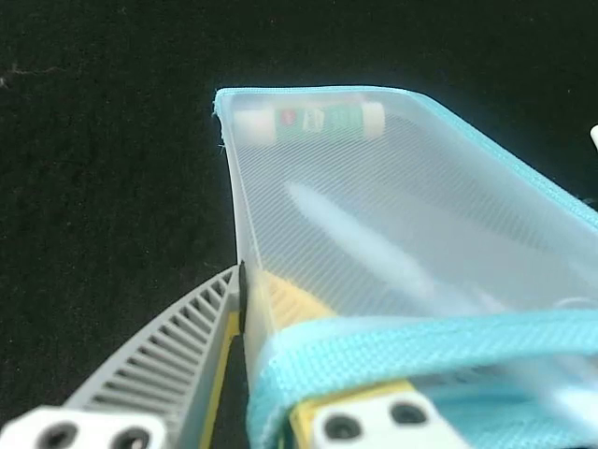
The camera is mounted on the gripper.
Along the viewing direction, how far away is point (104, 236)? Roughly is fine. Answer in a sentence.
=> The estimated depth of point (104, 236) from the camera is 25 centimetres.
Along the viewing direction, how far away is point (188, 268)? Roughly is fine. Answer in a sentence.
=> The estimated depth of point (188, 268) from the camera is 24 centimetres.
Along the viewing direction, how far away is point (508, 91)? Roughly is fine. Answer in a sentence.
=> The estimated depth of point (508, 91) from the camera is 29 centimetres.
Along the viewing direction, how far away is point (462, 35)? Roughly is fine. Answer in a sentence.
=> The estimated depth of point (462, 35) from the camera is 30 centimetres.
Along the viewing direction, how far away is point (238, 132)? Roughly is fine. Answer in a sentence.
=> The estimated depth of point (238, 132) from the camera is 26 centimetres.
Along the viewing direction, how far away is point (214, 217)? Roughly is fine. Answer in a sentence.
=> The estimated depth of point (214, 217) from the camera is 25 centimetres.
